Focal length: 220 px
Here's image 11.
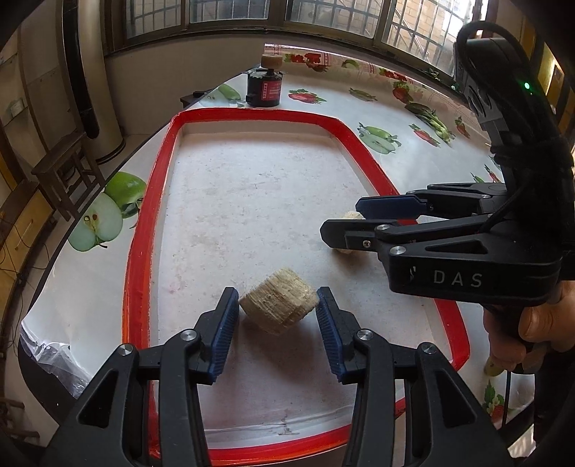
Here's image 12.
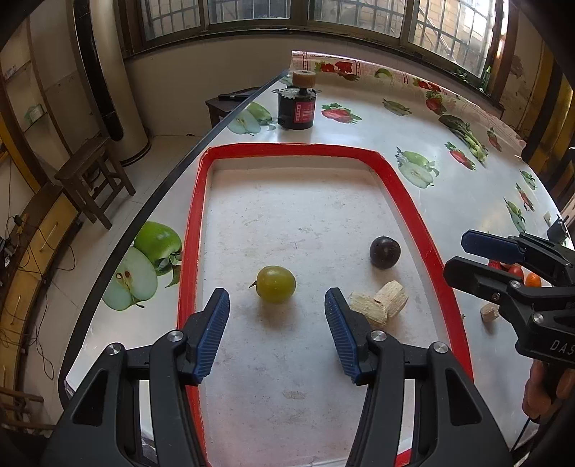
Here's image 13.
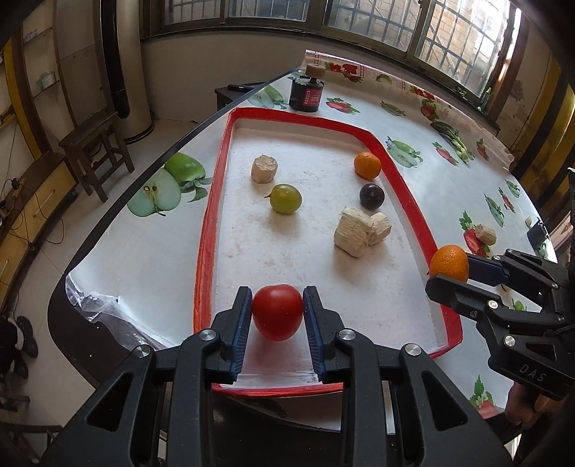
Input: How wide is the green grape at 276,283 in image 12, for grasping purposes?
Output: 28mm
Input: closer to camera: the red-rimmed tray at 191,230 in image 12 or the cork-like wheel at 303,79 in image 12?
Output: the red-rimmed tray
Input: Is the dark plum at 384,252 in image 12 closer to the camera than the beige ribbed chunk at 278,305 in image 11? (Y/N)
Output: N
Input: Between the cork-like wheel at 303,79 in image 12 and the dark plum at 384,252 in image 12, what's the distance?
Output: 252mm
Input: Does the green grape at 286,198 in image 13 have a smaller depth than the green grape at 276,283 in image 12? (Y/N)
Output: N
